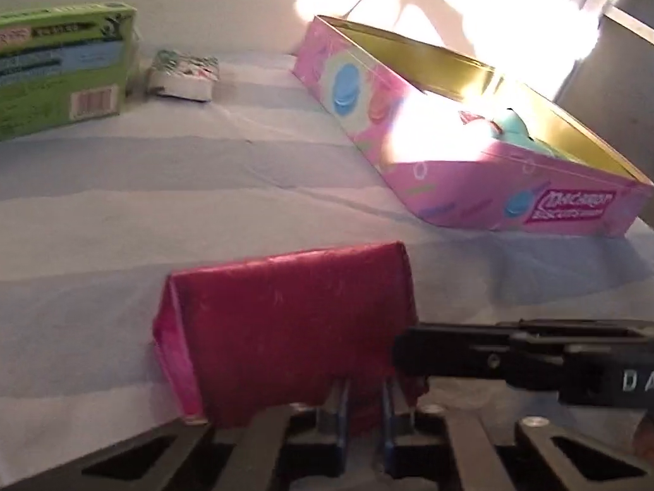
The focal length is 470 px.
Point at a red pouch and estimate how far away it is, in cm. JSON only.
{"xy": [287, 329], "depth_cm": 15.1}
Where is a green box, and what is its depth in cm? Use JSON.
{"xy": [40, 73], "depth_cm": 21.6}
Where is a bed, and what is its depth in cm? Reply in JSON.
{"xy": [59, 250], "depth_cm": 18.4}
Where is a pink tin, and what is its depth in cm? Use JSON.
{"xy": [502, 193], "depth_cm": 32.5}
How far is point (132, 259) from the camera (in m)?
0.199
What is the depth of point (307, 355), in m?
0.153
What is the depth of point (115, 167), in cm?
24.3
